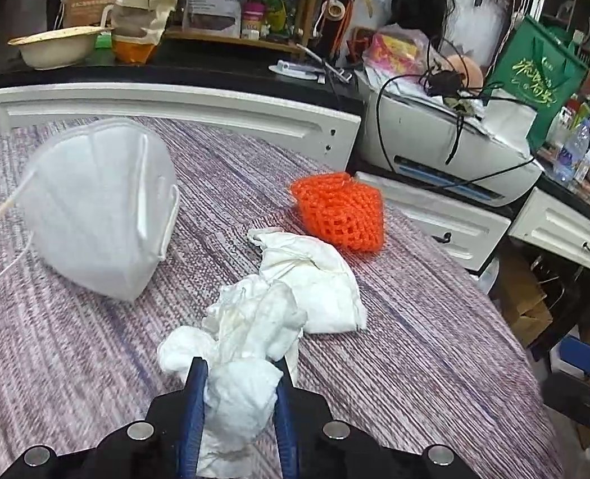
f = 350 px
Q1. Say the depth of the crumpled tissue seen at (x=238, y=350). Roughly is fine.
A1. 120 mm

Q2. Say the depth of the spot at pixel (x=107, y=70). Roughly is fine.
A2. 496 mm

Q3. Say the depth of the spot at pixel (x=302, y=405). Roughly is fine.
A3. 87 mm

